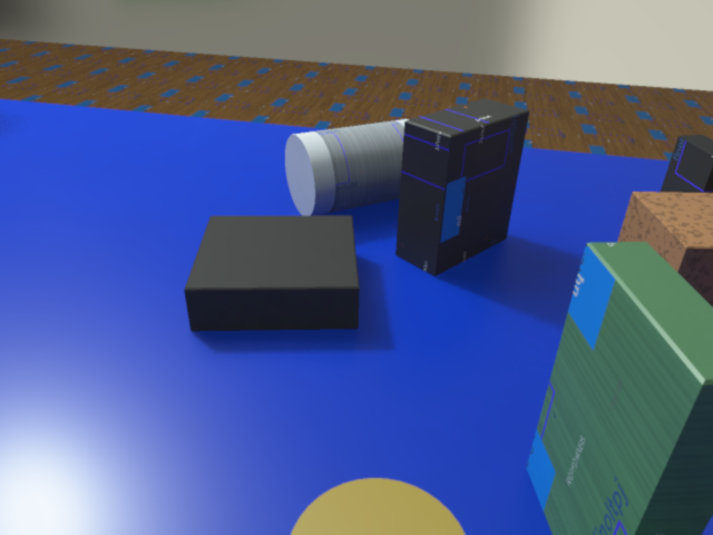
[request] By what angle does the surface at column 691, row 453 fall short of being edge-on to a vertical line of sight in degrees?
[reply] 0°.
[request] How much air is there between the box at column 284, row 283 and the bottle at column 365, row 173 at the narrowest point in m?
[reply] 0.031 m.
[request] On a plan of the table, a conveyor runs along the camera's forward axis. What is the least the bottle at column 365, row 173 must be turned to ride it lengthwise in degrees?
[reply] 63°.
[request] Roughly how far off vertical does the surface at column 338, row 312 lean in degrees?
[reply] 0°.
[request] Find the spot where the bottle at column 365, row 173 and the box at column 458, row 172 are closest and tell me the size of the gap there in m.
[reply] 0.035 m.
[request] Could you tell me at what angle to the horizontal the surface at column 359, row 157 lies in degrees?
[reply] 54°.
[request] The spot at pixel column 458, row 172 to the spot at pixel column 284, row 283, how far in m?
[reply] 0.118 m.
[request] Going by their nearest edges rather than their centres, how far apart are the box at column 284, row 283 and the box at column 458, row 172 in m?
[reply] 0.029 m.
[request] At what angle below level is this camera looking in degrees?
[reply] 32°.
